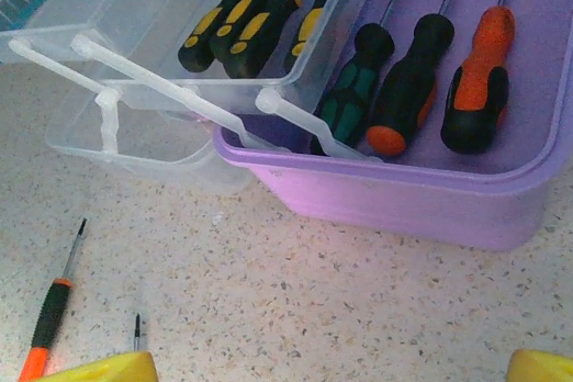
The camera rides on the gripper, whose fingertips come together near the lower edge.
I need to move sideways to line up with the case @ [411, 205], and the move is 0.035 meters to the right.
Only counting the approach direction, the case @ [411, 205] is forward of the fingertip plane by 0.096 meters.
